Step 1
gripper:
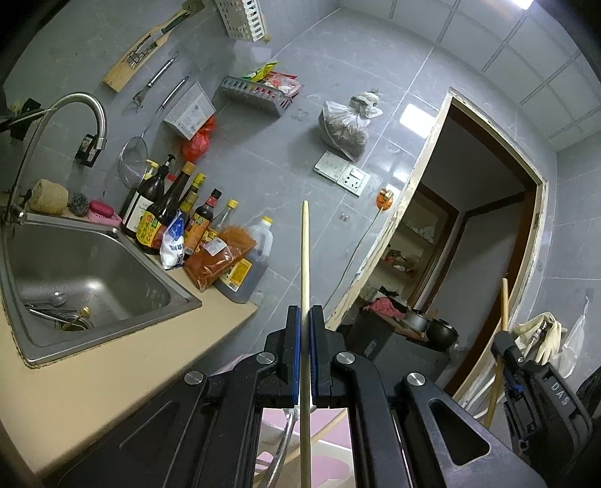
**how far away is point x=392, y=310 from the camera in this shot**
67.1 inches

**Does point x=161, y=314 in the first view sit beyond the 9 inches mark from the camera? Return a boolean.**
true

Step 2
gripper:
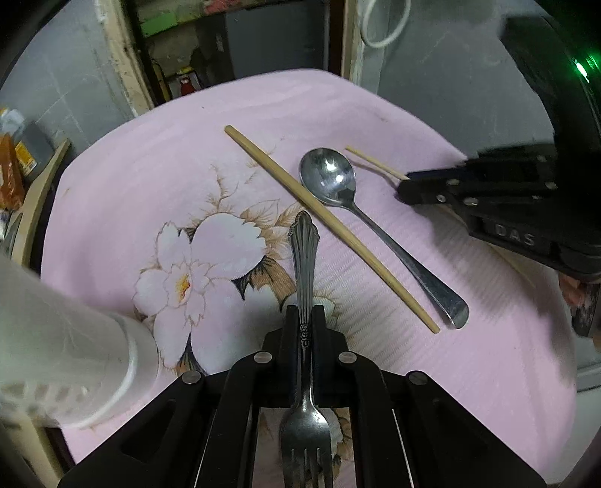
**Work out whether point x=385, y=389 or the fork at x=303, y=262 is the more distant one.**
the fork at x=303, y=262

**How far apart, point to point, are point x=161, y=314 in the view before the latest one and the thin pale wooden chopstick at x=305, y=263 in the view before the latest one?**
12.6 inches

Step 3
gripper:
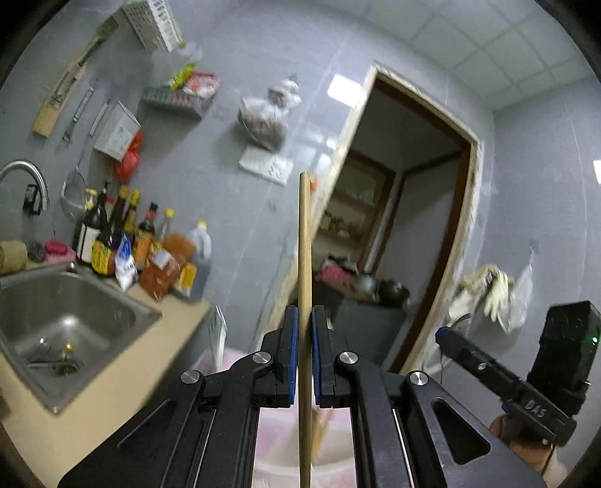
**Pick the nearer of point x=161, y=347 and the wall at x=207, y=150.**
point x=161, y=347

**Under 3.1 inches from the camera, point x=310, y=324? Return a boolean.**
false

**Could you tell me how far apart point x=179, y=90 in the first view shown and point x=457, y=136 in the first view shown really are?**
70.1 inches

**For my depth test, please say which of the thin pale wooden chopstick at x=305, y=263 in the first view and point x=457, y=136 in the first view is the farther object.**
point x=457, y=136 in the first view

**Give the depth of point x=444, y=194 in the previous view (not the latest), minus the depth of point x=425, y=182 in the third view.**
-58.7 inches

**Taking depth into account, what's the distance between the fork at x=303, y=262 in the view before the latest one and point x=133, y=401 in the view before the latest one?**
5.2 inches

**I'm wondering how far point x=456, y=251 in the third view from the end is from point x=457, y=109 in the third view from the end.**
50.9 inches

